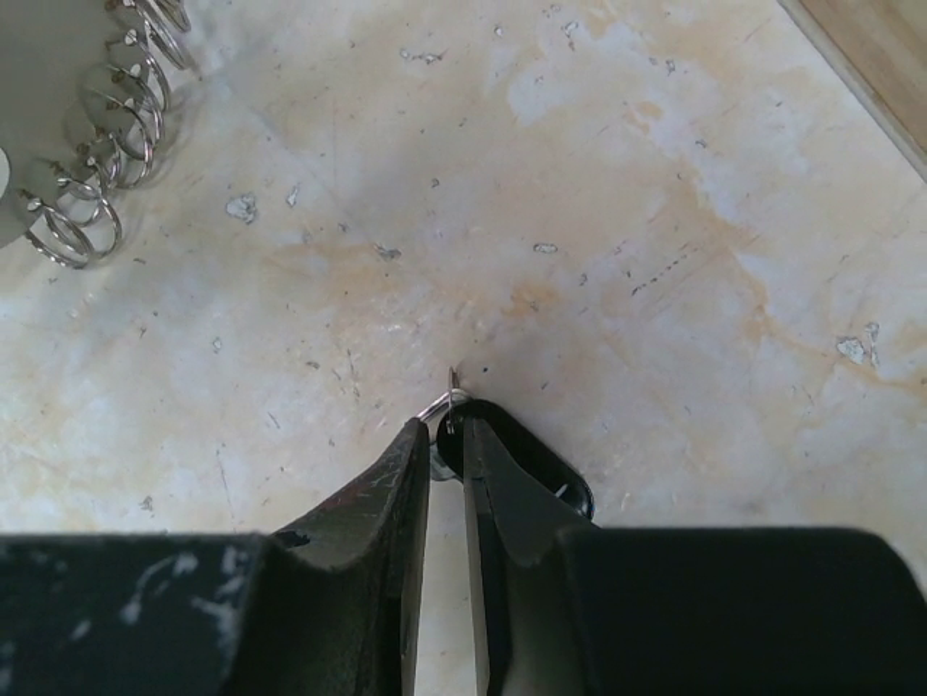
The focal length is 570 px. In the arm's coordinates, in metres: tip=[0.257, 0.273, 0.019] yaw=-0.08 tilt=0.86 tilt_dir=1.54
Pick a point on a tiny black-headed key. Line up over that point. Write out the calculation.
Tiny black-headed key: pixel (449, 408)
Going straight down, the gripper lands at: (450, 426)
Offset right in the image ~ 0.000 m
Offset up in the image ~ 0.005 m
Image right, in the arm's axes = (cos(yaw), sin(yaw)) = (cos(-0.08), sin(-0.08)) = (0.997, -0.080)
Image up, in the arm's axes = (-sin(yaw), cos(yaw)) = (0.080, 0.997)
Move = offset right * image right + offset up * image up = 0.000 * (0.997, -0.080) + 0.005 * (0.080, 0.997) = (0.000, 0.005) m
Goal = tip + move = (0.257, 0.273) + (0.000, 0.005) = (0.257, 0.278) m
Distance to move = sqrt(0.000**2 + 0.005**2) = 0.005 m
Lined up before the move (within 0.02 m)? 0.005 < 0.02, so yes
